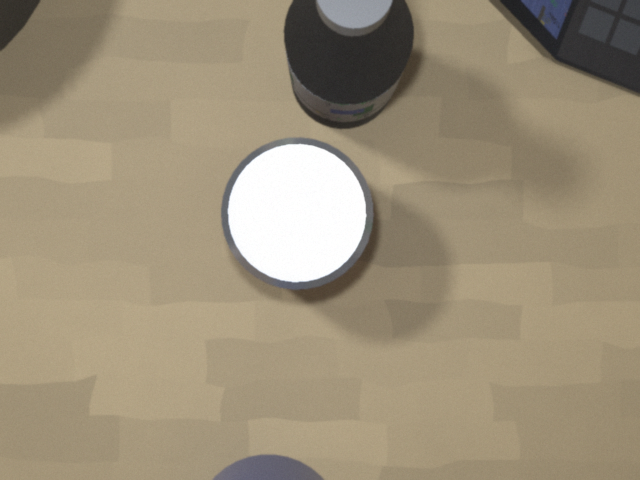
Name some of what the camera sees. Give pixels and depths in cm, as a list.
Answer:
- can (297,213): 57.8 cm

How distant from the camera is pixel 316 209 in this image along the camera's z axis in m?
0.578

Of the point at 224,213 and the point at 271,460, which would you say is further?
the point at 271,460

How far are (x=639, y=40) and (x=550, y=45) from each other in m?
0.053

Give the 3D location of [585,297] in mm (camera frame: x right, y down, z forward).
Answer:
(152, 33, 688)

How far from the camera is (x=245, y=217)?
578mm

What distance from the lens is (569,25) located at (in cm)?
67.7

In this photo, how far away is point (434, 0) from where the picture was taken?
27.15 inches

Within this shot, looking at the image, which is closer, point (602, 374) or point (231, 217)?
point (231, 217)

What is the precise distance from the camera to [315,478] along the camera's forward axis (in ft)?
2.182

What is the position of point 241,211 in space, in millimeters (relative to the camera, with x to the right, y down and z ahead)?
(-38, -14, 578)

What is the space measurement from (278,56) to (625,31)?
0.646ft

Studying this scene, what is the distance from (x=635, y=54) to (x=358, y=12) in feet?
0.896

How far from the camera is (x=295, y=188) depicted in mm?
578

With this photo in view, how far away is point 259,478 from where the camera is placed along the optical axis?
0.614m

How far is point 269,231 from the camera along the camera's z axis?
0.578 m

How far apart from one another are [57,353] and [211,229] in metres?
0.113

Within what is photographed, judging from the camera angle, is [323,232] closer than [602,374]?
Yes
